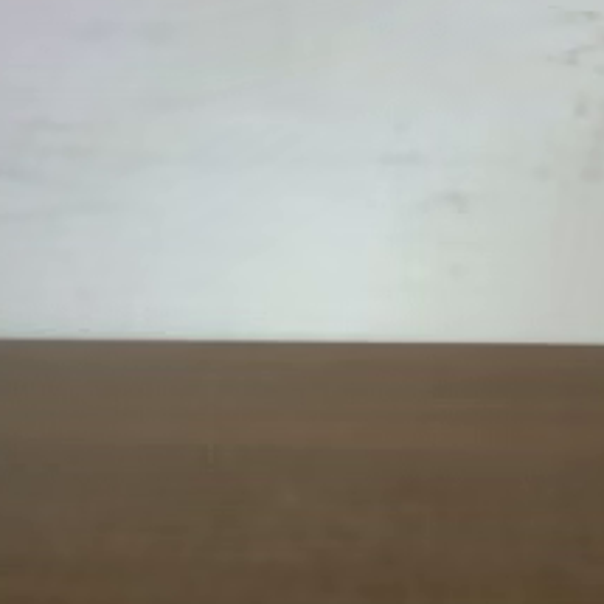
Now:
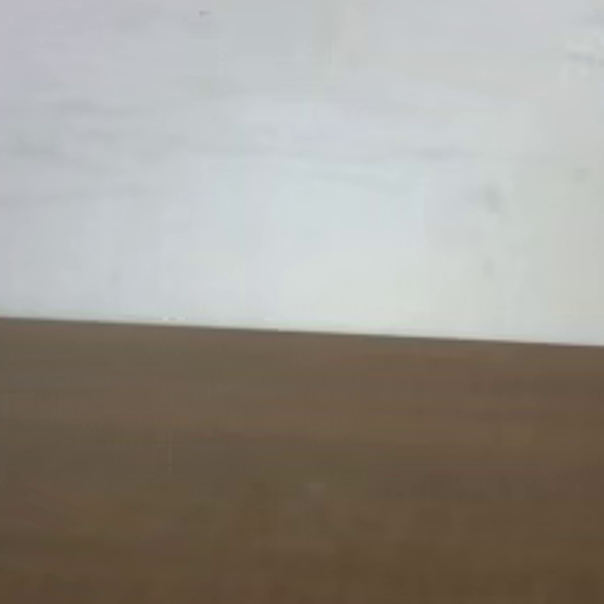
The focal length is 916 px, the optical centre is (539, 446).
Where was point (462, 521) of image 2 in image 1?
[436, 524]
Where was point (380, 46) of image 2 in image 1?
[339, 53]
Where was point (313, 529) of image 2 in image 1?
[287, 539]
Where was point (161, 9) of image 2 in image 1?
[116, 24]
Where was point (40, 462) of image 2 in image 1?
[11, 483]
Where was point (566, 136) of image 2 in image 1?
[528, 136]
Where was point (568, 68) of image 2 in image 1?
[528, 68]
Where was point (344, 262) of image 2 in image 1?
[312, 271]
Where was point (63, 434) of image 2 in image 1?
[33, 454]
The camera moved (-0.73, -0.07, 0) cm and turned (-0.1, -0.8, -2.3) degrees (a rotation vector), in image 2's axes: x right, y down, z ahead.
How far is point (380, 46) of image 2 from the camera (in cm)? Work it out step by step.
In image 1: (339, 53)
Lens distortion: small
With the camera's turn undone = (339, 53) rotated by (0.1, 0.8, 2.3) degrees = (368, 45)
Shift in x = 368 − 380 = -12 px
Pixels from centre = 368 − 539 = -171 px
Depth = (focal length × move right − pixels from centre × move ahead) ÷ shift = (916 × (-0.73) − (-171) × 0) ÷ (-12) = (-668.68 − 0) ÷ (-12) = -668.68 ÷ (-12) = 55.7 cm
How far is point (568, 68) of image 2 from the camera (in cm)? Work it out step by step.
In image 1: (528, 68)
Lens distortion: small
With the camera's turn undone = (528, 68) rotated by (0.1, 0.8, 2.3) degrees = (556, 66)
Shift in x = 556 − 568 = -12 px
Pixels from centre = 556 − 539 = 17 px
Depth = (focal length × move right − pixels from centre × move ahead) ÷ shift = (916 × (-0.73) − 17 × 0) ÷ (-12) = (-668.68 − 0) ÷ (-12) = -668.68 ÷ (-12) = 55.7 cm
